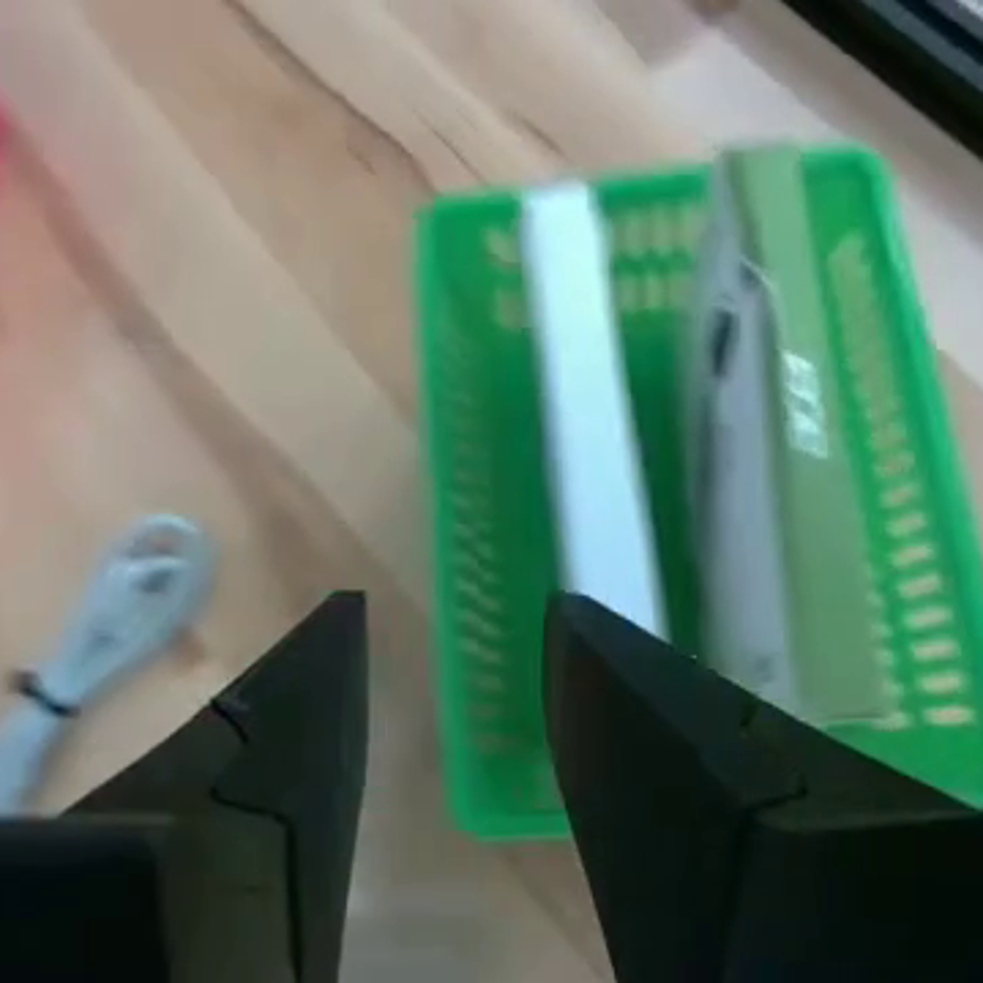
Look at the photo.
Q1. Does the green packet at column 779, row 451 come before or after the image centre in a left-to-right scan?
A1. After.

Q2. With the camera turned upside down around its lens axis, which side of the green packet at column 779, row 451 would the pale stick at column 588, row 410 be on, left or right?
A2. Right.

